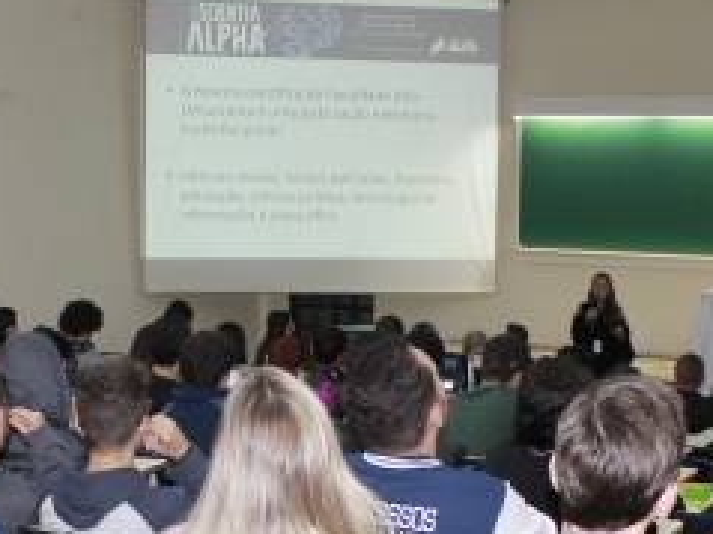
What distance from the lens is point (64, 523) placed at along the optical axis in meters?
4.00

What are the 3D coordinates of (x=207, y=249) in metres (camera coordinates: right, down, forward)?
(-1.07, -0.13, 11.20)

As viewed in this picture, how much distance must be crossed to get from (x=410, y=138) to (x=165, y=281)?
80.9 inches

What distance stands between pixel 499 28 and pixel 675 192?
184 cm

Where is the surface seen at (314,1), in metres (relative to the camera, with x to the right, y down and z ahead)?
(-0.30, -1.85, 11.10)

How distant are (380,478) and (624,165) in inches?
360

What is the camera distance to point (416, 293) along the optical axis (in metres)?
12.2

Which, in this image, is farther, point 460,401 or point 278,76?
point 278,76

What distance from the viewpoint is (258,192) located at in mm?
11217

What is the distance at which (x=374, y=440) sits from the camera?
11.4 ft

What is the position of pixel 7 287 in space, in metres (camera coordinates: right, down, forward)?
(-2.53, 0.15, 11.24)

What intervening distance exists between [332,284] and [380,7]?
2.00 metres

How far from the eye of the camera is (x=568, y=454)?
2.53m

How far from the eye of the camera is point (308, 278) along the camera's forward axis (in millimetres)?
11436

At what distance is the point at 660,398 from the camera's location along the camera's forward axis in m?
2.62

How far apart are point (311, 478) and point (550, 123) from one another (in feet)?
33.3

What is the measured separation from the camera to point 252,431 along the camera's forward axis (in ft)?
8.76

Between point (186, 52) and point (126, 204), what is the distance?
175 centimetres

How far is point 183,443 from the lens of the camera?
4.78m
